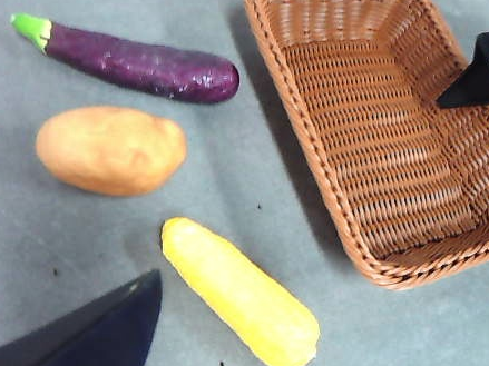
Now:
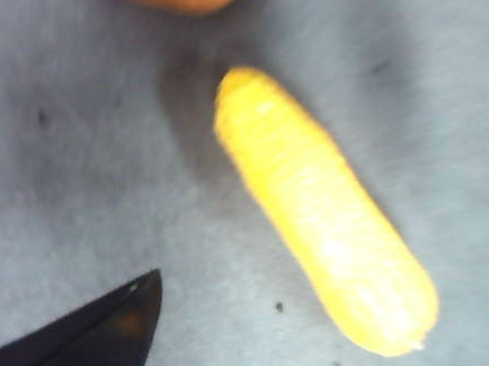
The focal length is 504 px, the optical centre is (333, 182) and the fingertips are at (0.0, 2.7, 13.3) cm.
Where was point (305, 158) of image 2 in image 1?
[218, 252]
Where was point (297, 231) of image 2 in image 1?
[221, 296]
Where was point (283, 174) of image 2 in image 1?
[207, 263]
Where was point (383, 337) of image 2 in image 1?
[289, 349]
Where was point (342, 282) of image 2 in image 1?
[254, 315]
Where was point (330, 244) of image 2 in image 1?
[242, 297]
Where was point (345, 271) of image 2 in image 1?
[256, 309]
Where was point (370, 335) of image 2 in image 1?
[279, 349]
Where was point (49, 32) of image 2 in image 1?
[57, 223]
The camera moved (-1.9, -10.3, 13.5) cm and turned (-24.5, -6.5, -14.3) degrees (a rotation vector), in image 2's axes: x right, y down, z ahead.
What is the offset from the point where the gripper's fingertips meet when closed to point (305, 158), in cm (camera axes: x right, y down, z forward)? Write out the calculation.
Same point in image 1: (218, 252)
Lens distortion: small
Without the rotation = (218, 252) rotated by (24.5, 6.5, 14.3) degrees = (287, 10)
Shift in y = 10 - 158 = -148 px
Pixels from centre = 10 - 182 = -172 px
Depth = (focal length × move down - pixels from centre × move ahead) / shift = (504 × (-10.3) - (-172) × 13.5) / (-148) = (-5191.2 - (-2322)) / (-148) = -2869.2 / (-148) = 19.4 cm
Right of the camera = (x - centre x) × depth / focal length = (305 - 333) × 19.4 / 504 = -1.1 cm
Down from the camera = (y - centre y) × depth / focal length = (158 - 182) × 19.4 / 504 = -0.9 cm
From the fingertips = (right, down, depth) - fingertips = (-1.1, -0.9, 19.4) - (0.0, 2.7, 13.3) = (-1.1, -3.6, 6.1) cm
Between the fingers? no
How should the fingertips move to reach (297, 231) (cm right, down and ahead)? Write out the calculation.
Same point in image 1: (221, 296)
Lens distortion: small
Without the rotation = (221, 296) rotated by (24.5, 6.5, 14.3) degrees = (282, 55)
Shift in y = 55 - 231 = -176 px
Pixels from centre = 55 - 182 = -127 px
Depth = (focal length × move down - pixels from centre × move ahead) / shift = (504 × (-10.3) - (-127) × 13.5) / (-176) = (-5191.2 - (-1714.5)) / (-176) = -3476.7 / (-176) = 19.8 cm
Right of the camera = (x - centre x) × depth / focal length = (297 - 333) × 19.8 / 504 = -1.4 cm
Down from the camera = (y - centre y) × depth / focal length = (231 - 182) × 19.8 / 504 = 1.9 cm
From the fingertips = (right, down, depth) - fingertips = (-1.4, 1.9, 19.8) - (0.0, 2.7, 13.3) = (-1.4, -0.8, 6.5) cm
Between the fingers? no
